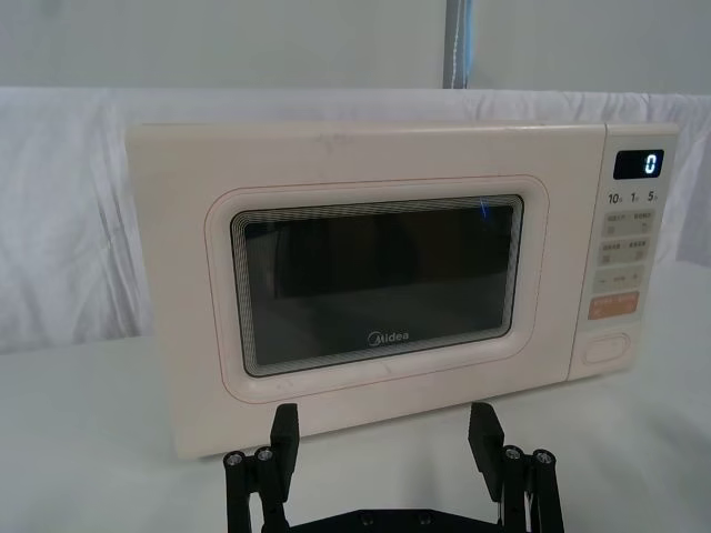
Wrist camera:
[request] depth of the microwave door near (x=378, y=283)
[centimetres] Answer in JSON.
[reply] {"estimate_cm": 33.4}
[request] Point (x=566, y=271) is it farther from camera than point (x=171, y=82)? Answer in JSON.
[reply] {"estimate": false}
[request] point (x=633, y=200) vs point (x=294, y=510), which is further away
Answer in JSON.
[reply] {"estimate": "point (x=633, y=200)"}
